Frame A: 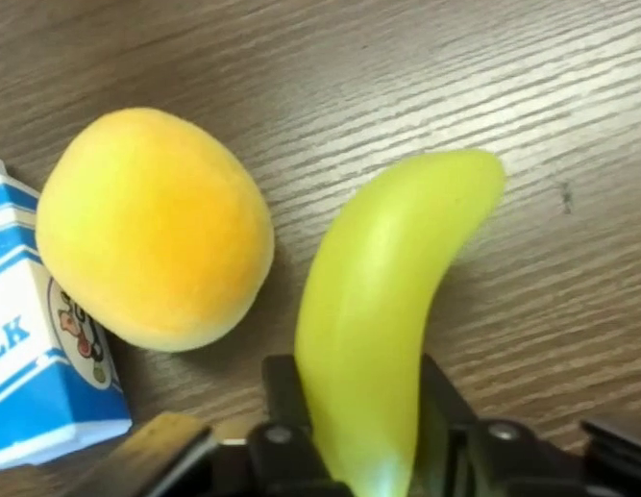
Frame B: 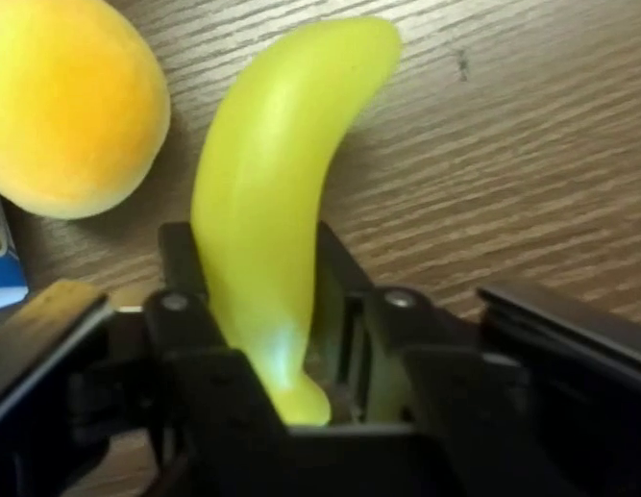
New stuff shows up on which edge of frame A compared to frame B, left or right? left
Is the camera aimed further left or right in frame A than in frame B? left
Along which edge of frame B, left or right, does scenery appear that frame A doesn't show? right
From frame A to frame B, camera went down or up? down
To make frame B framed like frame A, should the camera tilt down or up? up
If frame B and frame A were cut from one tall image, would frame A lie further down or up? up
